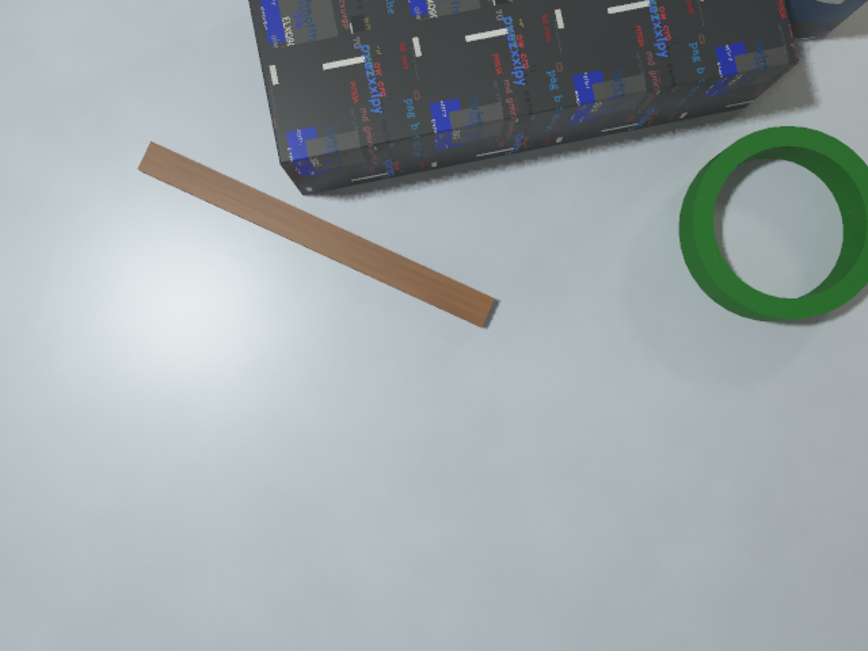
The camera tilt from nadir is 3 deg.
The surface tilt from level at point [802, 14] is 90 deg.
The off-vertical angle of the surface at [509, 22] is 90 deg.
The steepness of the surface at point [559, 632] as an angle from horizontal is 0 deg.
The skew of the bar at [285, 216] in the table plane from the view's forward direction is 67 deg.
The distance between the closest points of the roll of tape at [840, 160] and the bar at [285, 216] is 10.1 cm.
